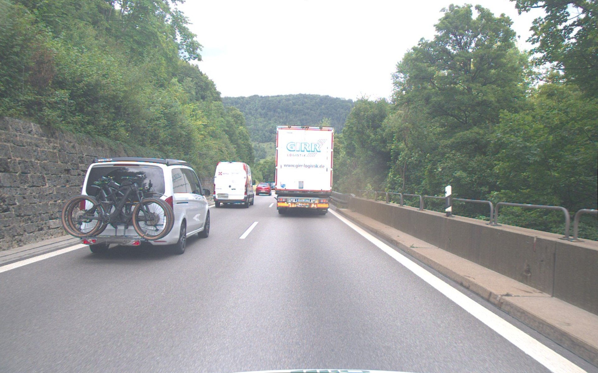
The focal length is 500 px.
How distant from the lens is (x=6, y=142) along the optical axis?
11.4 m

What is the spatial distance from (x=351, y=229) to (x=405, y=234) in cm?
326

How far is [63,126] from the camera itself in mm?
14572

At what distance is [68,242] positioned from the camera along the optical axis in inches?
323

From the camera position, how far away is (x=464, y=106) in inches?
1131

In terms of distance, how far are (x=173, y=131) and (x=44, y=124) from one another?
13802 mm

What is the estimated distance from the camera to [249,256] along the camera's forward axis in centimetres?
1053

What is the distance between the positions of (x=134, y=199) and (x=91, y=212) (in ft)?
2.46

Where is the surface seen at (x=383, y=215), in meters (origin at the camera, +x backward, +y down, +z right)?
(-18.79, 1.13, 2.96)

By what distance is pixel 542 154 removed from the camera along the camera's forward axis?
604 inches

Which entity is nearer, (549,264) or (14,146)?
(549,264)

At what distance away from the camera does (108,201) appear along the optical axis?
26.9ft

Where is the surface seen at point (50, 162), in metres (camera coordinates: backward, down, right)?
(-13.23, -0.53, -6.66)

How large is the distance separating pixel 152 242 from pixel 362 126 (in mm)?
43337

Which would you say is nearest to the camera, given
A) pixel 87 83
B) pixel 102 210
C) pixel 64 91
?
pixel 102 210

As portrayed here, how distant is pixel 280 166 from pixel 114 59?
7.71 meters

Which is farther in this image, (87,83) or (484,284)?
(87,83)

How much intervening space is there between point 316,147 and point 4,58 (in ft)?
40.9

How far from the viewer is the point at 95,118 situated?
17090mm

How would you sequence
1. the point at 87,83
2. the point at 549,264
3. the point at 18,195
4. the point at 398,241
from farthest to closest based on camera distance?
1. the point at 87,83
2. the point at 398,241
3. the point at 18,195
4. the point at 549,264

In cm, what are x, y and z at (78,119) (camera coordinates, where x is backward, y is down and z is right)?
(-1582, -192, -711)

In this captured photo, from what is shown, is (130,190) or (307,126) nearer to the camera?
(130,190)

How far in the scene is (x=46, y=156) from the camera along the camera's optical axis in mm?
13119
